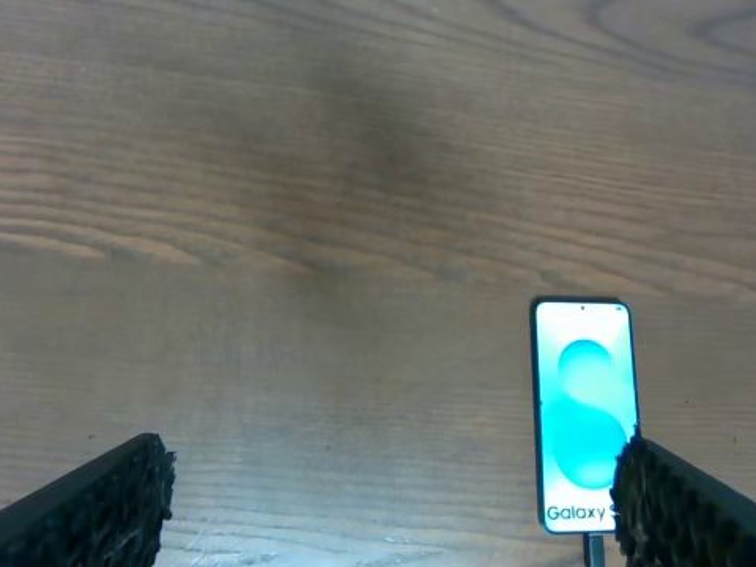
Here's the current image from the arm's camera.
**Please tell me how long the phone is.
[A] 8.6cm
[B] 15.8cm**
B

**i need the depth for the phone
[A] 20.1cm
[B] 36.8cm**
B

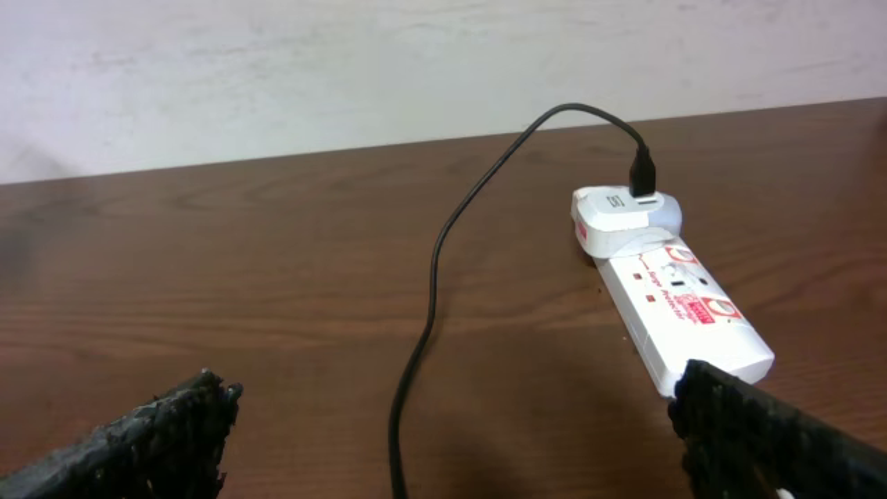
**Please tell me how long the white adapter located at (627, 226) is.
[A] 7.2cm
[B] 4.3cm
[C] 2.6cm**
A

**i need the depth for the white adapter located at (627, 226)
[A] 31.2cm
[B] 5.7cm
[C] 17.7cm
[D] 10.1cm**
A

